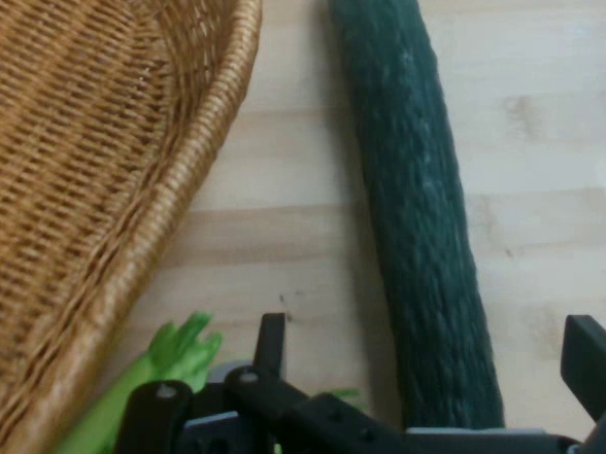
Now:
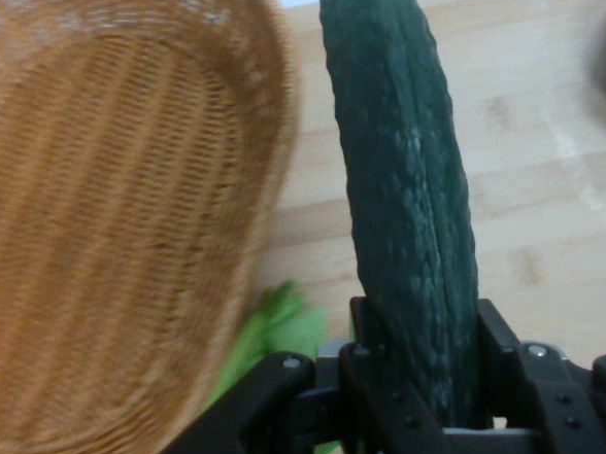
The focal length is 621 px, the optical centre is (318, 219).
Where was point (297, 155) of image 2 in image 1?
[244, 142]
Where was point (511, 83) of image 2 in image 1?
[541, 83]
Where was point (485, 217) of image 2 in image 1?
[495, 255]
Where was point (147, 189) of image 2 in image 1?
[22, 163]
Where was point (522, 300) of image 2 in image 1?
[539, 377]
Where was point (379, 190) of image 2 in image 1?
moved
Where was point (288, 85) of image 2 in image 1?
[235, 17]
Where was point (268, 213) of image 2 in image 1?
[178, 201]
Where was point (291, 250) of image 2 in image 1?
[217, 272]
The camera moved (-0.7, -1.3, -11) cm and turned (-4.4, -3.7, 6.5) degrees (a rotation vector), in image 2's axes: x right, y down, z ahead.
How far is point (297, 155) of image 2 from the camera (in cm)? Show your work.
Same point in image 1: (244, 142)
Lens distortion: small
Without the rotation = (244, 142) rotated by (4.4, 3.7, -6.5) degrees = (273, 100)
Parallax in y = 100 - 155 = -55 px
Pixels from centre = 100 - 219 = -119 px
Depth = (focal length * move down - pixels from centre * move ahead) / parallax = (621 * (-1.3) - (-119) * (-11)) / (-55) = (-807.3 - 1309) / (-55) = -2116.3 / (-55) = 38.5 cm
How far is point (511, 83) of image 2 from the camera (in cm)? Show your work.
Same point in image 1: (541, 83)
Lens distortion: small
Without the rotation = (541, 83) rotated by (4.4, 3.7, -6.5) degrees = (572, 0)
Parallax in y = 0 - 83 = -83 px
Pixels from centre = 0 - 219 = -219 px
Depth = (focal length * move down - pixels from centre * move ahead) / parallax = (621 * (-1.3) - (-219) * (-11)) / (-83) = (-807.3 - 2409) / (-83) = -3216.3 / (-83) = 38.8 cm
